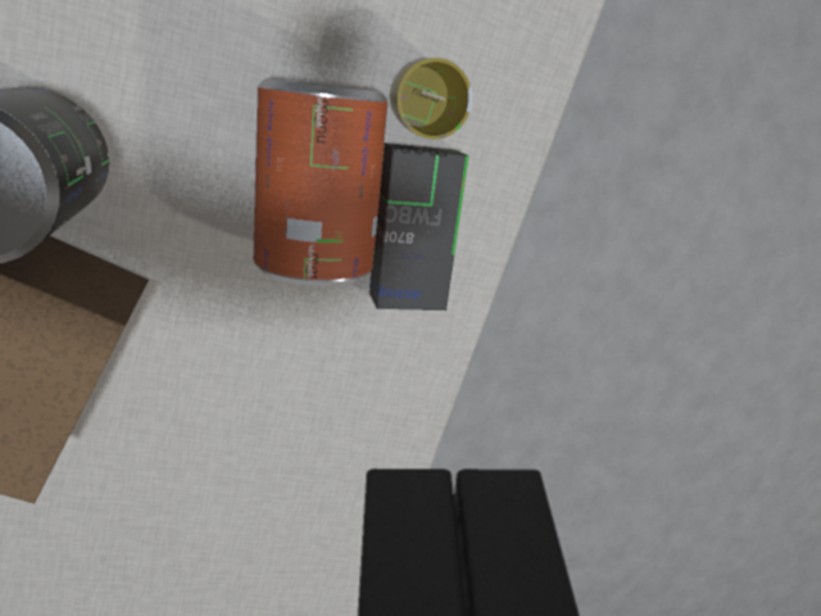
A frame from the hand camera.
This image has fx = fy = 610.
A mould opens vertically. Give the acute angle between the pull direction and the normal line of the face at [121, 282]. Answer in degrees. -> 90
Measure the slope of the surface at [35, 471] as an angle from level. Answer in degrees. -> 0
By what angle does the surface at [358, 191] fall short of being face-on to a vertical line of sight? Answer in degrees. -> 32
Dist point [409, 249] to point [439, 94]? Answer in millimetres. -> 103
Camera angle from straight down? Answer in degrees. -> 25
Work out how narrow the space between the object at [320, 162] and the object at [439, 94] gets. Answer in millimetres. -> 6
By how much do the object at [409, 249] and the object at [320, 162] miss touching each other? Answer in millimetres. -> 8
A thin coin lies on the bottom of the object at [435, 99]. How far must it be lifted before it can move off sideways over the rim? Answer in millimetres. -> 37
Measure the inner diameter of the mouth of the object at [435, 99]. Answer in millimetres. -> 42
